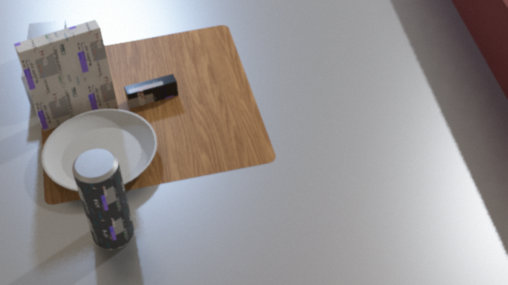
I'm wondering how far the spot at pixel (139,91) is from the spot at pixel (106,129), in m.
0.075 m.

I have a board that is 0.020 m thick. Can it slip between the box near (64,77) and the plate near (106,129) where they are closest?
Nope.

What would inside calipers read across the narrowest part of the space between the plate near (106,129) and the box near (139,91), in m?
0.025 m.

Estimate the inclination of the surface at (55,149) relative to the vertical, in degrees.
59°.

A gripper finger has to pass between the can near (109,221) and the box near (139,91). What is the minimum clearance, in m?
0.210 m.

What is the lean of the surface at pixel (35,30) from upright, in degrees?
90°.

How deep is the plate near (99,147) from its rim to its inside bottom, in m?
0.015 m.

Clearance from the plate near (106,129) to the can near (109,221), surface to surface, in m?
0.033 m.

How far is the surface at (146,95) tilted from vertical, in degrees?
0°.

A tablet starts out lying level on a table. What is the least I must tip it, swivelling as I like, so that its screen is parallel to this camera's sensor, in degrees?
45°.

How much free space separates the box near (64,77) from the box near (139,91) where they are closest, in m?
0.016 m.

